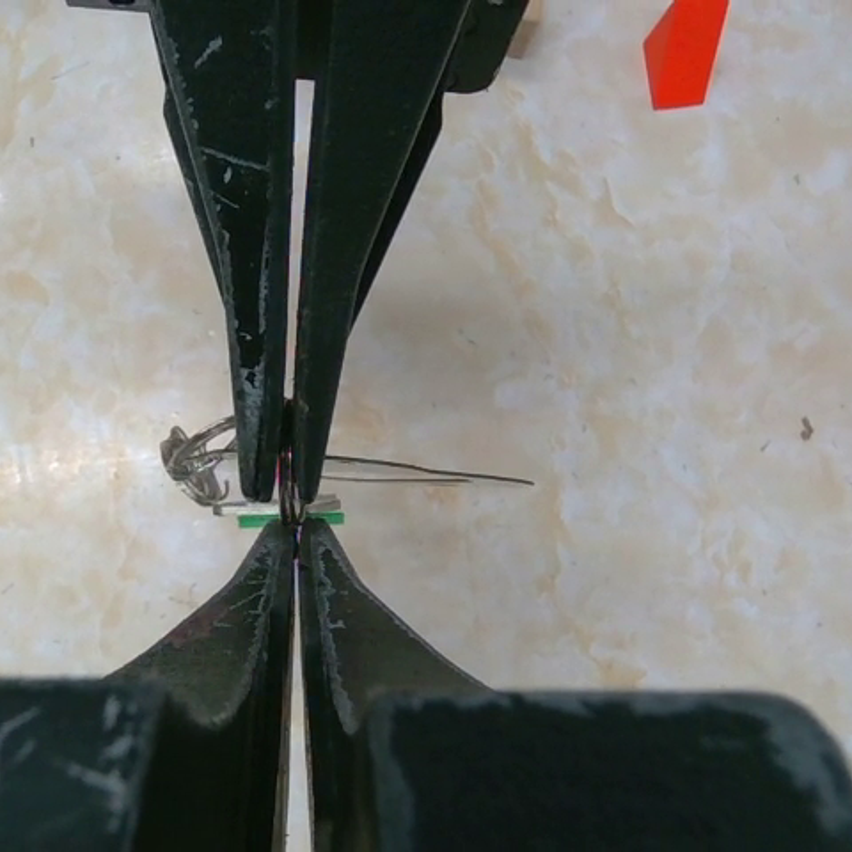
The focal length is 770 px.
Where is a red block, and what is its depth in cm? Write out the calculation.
Pixel: (682, 39)
Edge pixels: (645, 44), (715, 60)
Apparent size = sqrt((715 - 645)**2 + (60 - 44)**2) = 72 px
Actual size ~ 3.2 cm
Distance = focal length * actual size / apparent size = 770 * 3.2 / 72 = 34.2 cm
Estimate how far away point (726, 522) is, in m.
0.348
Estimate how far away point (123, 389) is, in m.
0.349
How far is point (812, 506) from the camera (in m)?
0.350
